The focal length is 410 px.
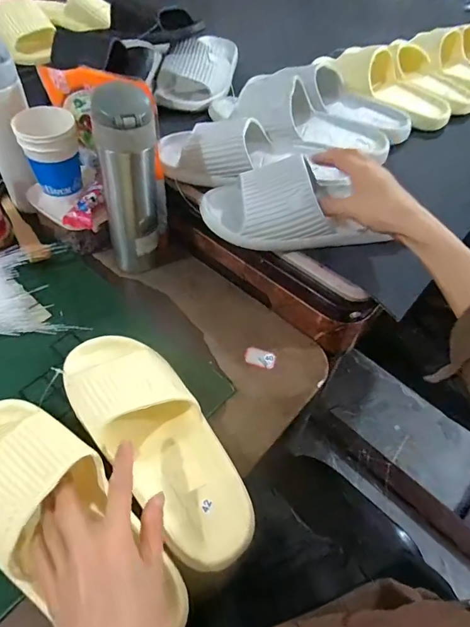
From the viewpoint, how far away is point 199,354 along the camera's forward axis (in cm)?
50.0

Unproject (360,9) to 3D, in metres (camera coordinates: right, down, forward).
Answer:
(0.383, -0.932, 1.252)

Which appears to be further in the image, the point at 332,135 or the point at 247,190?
the point at 332,135

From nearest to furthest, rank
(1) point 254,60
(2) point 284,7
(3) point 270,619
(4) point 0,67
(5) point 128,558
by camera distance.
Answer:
(5) point 128,558, (3) point 270,619, (4) point 0,67, (2) point 284,7, (1) point 254,60

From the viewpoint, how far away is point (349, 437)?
119.5 centimetres

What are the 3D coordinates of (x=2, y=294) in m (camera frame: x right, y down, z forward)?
(-0.287, -0.024, 0.504)

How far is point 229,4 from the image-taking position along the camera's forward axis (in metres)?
1.45

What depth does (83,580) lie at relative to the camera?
0.916 feet

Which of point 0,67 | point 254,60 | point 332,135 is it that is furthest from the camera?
point 254,60

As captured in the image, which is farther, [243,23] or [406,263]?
[243,23]

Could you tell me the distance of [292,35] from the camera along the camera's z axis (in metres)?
1.43

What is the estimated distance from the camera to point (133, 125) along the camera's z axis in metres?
0.42

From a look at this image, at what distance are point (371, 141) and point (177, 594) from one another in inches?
24.38

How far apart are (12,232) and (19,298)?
5.41 inches

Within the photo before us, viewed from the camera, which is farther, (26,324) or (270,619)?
(26,324)

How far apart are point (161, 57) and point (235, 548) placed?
71.0 cm

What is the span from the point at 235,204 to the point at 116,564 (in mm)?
390

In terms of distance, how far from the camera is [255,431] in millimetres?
444

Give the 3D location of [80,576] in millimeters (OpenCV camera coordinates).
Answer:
(-107, 181, 281)

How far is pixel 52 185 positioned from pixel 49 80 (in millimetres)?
125

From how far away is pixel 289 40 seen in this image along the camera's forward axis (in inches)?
56.88

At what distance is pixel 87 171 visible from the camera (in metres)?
0.58

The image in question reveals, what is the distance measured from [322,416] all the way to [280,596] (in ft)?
2.65
